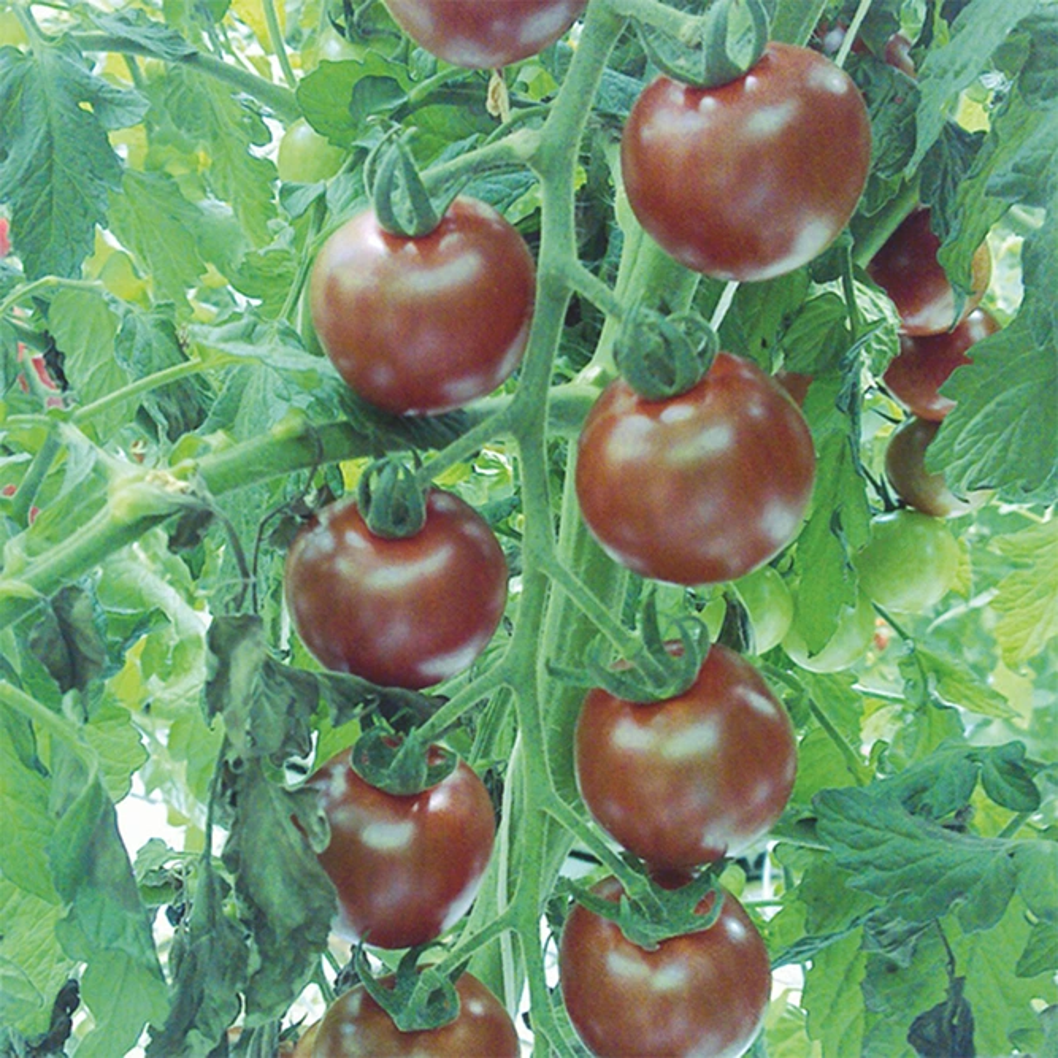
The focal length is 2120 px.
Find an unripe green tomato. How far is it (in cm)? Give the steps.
Position in the image: (908, 562)
Opposite edges: (884, 608), (930, 517)
Size in pixels = √((930 - 884)² + (608 - 517)²) = 102 px
Actual size ≈ 2.5 cm
Depth = focal length · actual size / size in pixels = 2120 · 2.5 / 102 = 52.0 cm
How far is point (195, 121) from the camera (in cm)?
55.7
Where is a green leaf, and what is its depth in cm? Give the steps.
Position in the image: (916, 860)
Opposite edges: (817, 811), (1008, 903)
Size in pixels = √((1008 - 817)² + (903 - 811)²) = 212 px
Actual size ≈ 4.3 cm
Depth = focal length · actual size / size in pixels = 2120 · 4.3 / 212 = 43.0 cm
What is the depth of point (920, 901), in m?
0.43
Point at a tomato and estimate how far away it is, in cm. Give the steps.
Position in the image: (749, 164)
Opposite edges: (632, 208), (866, 119)
Size in pixels = √((866 - 632)² + (208 - 119)²) = 250 px
Actual size ≈ 4.2 cm
Depth = focal length · actual size / size in pixels = 2120 · 4.2 / 250 = 35.6 cm
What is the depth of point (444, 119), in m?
0.47
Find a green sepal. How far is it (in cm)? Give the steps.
Position in the image: (655, 908)
Opposite edges: (578, 903), (722, 904)
Size in pixels = √((722 - 578)² + (904 - 903)²) = 144 px
Actual size ≈ 2.6 cm
Depth = focal length · actual size / size in pixels = 2120 · 2.6 / 144 = 38.3 cm
